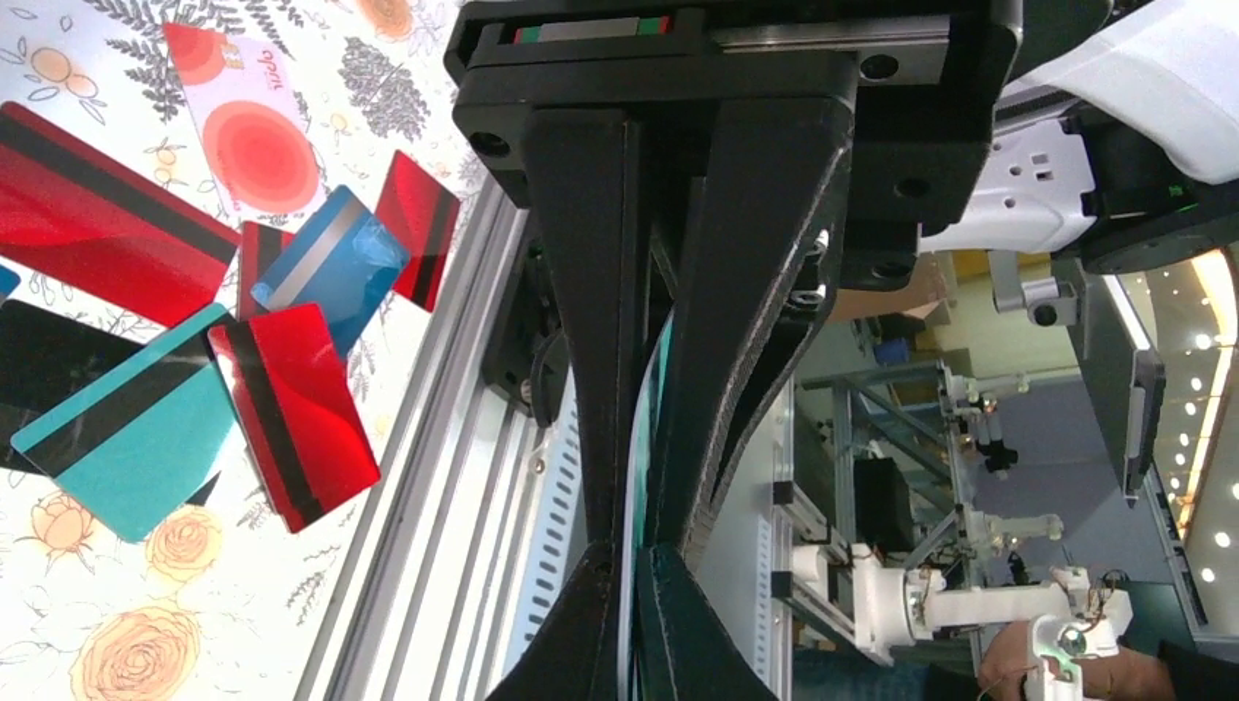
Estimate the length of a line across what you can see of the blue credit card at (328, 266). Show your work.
True size ≈ 5.3 cm
Endpoints: (294, 238), (378, 306)
Size in pixels = √((378 − 294)² + (306 − 238)²) = 108 px
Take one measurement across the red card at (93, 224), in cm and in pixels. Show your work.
True size ≈ 5.1 cm
Endpoints: (61, 280), (126, 169)
Size in pixels = √((126 − 61)² + (280 − 169)²) = 129 px
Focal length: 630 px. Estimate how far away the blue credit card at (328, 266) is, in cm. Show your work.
Depth = focal length × true size / size in pixels = 630 × 5.3 / 108 = 30.9 cm
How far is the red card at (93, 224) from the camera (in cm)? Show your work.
Depth = focal length × true size / size in pixels = 630 × 5.1 / 129 = 24.9 cm
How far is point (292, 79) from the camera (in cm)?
31.9
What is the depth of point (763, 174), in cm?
9.6
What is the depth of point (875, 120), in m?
0.12
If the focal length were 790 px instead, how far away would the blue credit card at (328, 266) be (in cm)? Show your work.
Depth = focal length × true size / size in pixels = 790 × 5.3 / 108 = 38.8 cm
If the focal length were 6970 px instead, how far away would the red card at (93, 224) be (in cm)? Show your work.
Depth = focal length × true size / size in pixels = 6970 × 5.1 / 129 = 275.6 cm
